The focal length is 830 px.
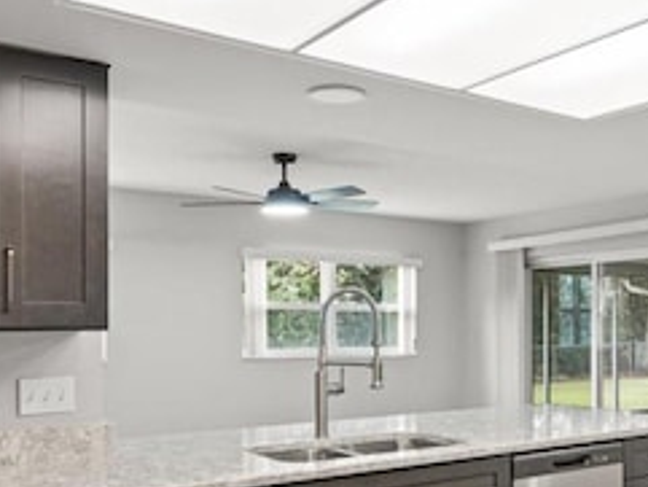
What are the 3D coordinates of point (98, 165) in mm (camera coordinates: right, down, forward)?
(-709, -233, 2805)

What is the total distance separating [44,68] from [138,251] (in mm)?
3854

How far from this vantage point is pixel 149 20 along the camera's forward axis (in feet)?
8.09

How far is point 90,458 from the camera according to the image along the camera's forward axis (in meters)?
2.70

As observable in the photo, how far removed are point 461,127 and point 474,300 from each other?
4.71m

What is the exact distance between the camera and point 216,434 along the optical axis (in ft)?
10.6

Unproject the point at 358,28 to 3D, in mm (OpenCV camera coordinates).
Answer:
(117, -626, 2576)

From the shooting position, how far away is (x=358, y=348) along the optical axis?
767cm

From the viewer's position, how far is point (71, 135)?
276 cm

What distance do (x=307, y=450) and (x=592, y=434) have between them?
3.73ft

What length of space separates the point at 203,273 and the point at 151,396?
1.05 metres

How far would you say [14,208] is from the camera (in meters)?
2.62

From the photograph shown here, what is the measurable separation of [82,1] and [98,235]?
0.73 metres

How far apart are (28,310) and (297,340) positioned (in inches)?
186

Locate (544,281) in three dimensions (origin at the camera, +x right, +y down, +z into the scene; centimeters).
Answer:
(209, 37, 767)

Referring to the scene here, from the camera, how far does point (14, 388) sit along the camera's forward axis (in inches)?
109

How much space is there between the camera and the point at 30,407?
2.78 meters

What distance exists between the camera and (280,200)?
4.94m
